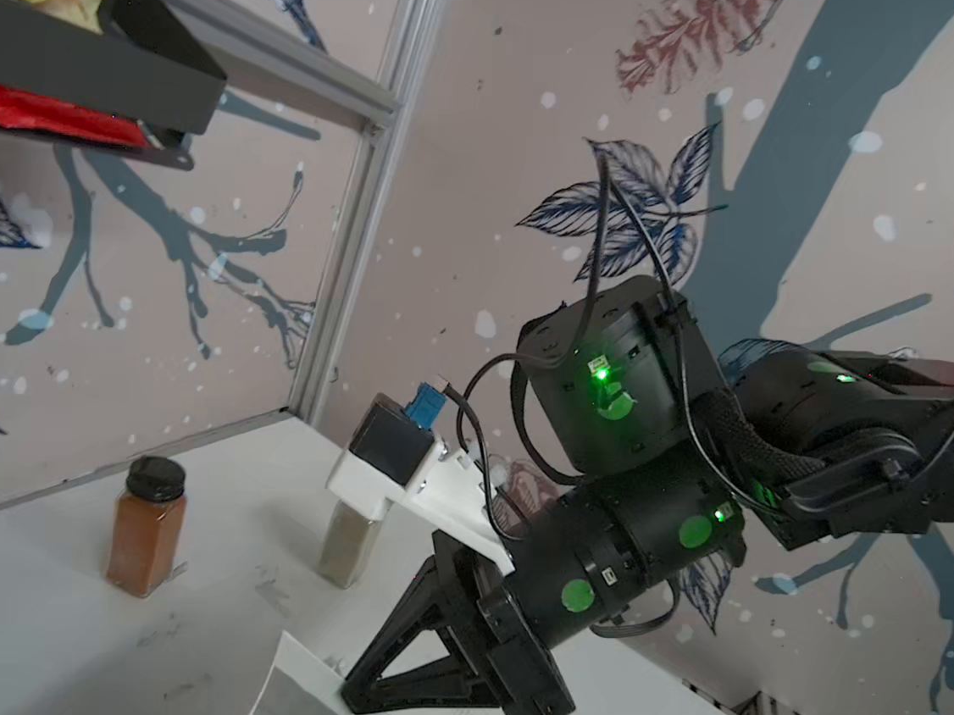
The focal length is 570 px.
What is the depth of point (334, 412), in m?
0.907
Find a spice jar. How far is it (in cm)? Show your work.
Position in the image: (150, 509)
Edges: (131, 592), (162, 457)
Span in the image = √((162 − 131)² + (592 − 457)²) = 139 px
Physical span ≈ 11.2 cm
Depth = focal length × physical span / span in the image = 570 × 11.2 / 139 = 45.9 cm
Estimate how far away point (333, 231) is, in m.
0.793
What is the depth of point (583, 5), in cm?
62.0
